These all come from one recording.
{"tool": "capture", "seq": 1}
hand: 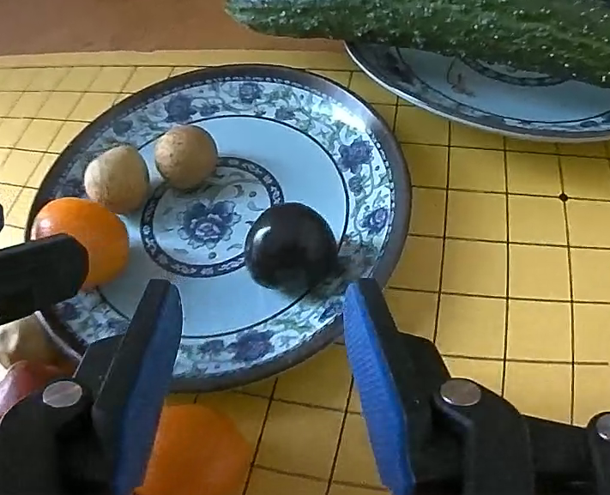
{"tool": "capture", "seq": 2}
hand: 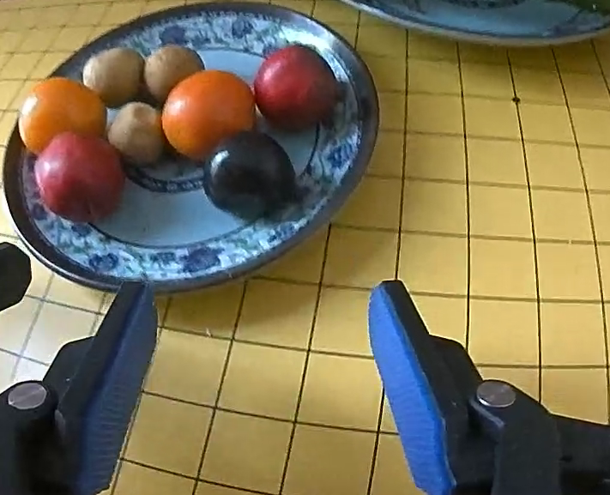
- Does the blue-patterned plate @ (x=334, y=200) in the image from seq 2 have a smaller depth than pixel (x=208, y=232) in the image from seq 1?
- yes
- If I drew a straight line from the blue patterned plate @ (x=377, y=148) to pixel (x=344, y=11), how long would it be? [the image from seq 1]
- 2.3 inches
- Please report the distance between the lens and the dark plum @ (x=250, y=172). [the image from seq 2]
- 6.4 inches
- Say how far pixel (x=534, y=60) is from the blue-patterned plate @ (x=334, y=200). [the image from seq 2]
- 5.0 inches
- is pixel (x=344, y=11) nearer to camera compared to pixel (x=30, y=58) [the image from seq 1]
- yes
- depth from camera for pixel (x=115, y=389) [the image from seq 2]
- 3.5 inches
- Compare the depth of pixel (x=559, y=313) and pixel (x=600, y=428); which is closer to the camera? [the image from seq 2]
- pixel (x=600, y=428)
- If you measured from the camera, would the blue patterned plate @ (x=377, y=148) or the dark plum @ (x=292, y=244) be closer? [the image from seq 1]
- the dark plum
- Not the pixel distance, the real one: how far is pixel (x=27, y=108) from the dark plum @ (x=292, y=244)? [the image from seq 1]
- 7.8 inches
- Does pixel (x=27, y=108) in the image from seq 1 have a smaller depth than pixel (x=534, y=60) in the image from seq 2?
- no
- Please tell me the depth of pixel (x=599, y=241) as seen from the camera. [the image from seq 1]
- 7.0 inches
